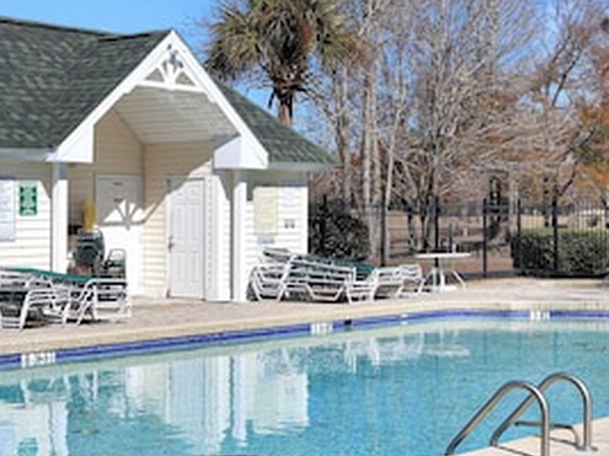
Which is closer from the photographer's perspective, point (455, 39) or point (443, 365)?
point (443, 365)

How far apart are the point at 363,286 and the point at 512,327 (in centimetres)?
300

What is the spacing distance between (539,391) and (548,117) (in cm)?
3082

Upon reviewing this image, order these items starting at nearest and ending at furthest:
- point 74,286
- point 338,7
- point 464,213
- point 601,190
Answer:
point 74,286 → point 338,7 → point 464,213 → point 601,190

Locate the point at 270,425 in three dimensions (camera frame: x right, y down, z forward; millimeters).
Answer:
(-355, 2051, 11208)

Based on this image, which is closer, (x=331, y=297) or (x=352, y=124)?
(x=331, y=297)

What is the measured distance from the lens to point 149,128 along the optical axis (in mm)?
19948

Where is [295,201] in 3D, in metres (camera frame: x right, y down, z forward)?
(-0.18, -0.54, 21.13)

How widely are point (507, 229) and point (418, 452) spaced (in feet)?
106

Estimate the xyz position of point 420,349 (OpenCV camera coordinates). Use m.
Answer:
(1.82, 1.89, 16.58)

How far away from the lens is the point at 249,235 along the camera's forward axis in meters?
20.1

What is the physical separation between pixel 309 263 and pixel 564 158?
76.4 feet

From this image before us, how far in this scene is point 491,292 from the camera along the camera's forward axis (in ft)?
71.7

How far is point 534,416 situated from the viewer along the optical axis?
37.8 feet

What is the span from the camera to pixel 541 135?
33.6 meters

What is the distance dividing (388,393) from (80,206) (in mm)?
8792

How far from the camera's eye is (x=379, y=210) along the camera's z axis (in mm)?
26899

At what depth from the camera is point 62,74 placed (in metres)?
19.2

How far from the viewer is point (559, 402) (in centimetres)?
1234

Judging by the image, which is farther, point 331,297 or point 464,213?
point 464,213

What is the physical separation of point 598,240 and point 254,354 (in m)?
12.8

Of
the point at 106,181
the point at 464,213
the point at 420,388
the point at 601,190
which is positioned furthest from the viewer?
the point at 601,190

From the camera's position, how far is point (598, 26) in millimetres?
42273
